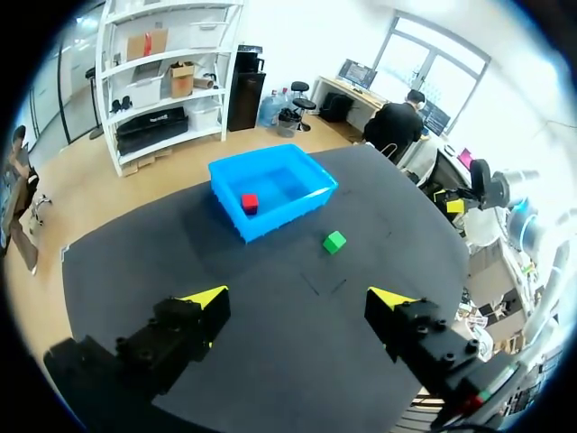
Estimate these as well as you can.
[request] the point at (165, 110) or the point at (200, 330) nearer to camera
[reply] The point at (200, 330)
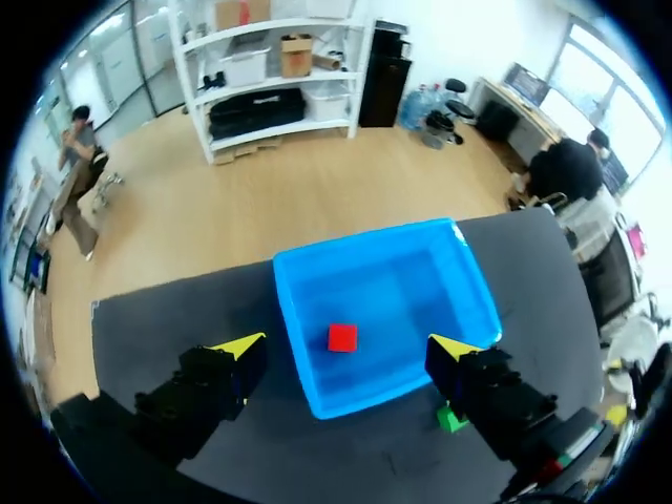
[request] the point at (282, 118) or the point at (380, 155) nearer to camera
[reply] The point at (282, 118)
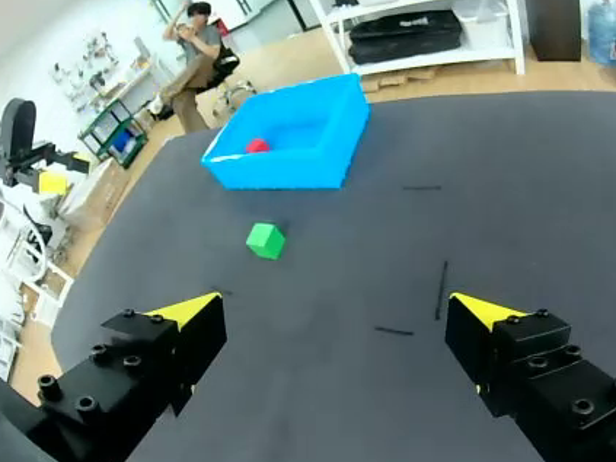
[request] the point at (488, 271) or the point at (552, 353) nearer to camera
[reply] The point at (552, 353)
